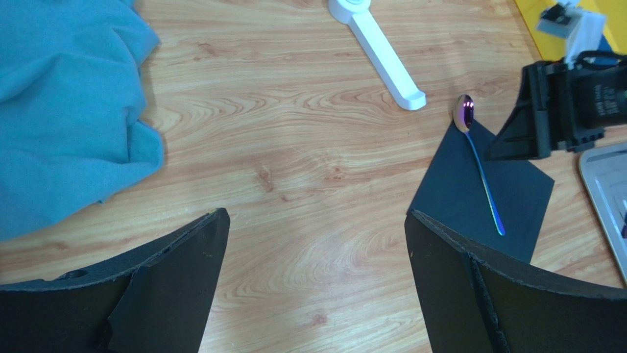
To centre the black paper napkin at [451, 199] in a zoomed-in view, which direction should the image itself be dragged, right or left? left
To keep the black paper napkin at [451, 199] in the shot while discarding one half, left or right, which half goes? left
